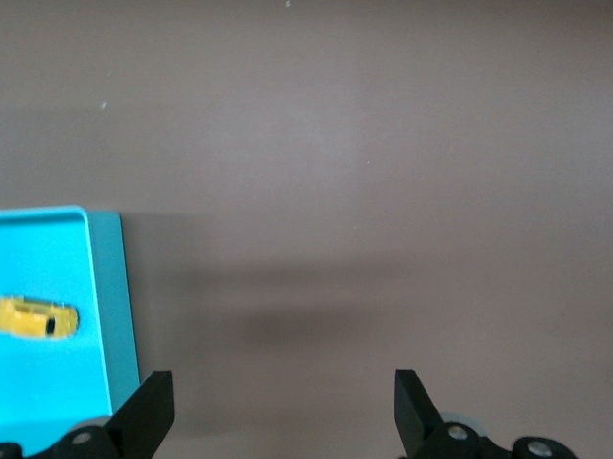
<question>Along the viewing direction, how far away is the spot at pixel x=523, y=273?</question>
<answer>54.5 centimeters</answer>
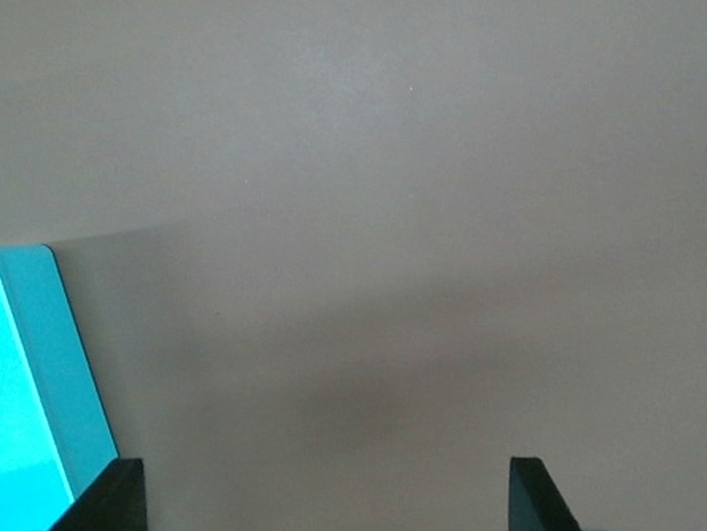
<question>Along the viewing direction, how far away is the spot at pixel x=410, y=361?</question>
<answer>56.5 centimeters</answer>
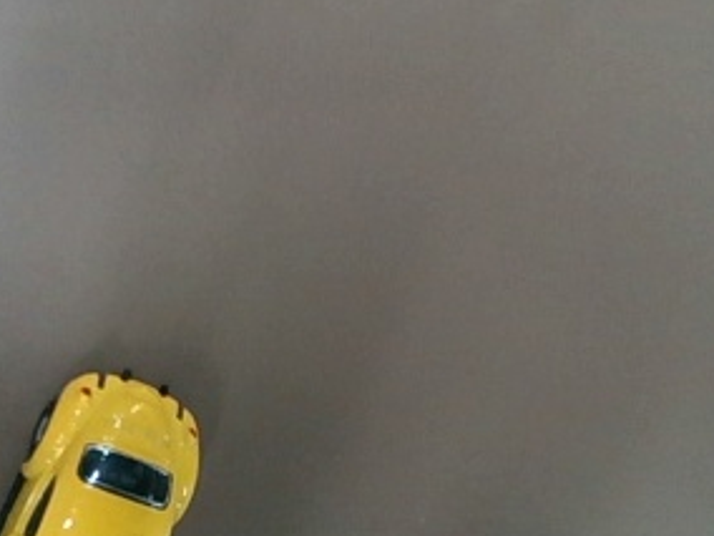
<question>Along the viewing direction, how far away is the spot at pixel x=131, y=408?</question>
<answer>25.3 centimeters</answer>
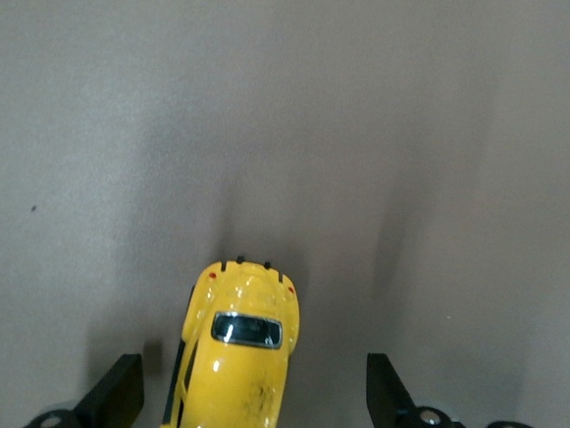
<question>Along the viewing direction, how far away is the spot at pixel x=230, y=415?</question>
<answer>12.4 centimeters</answer>
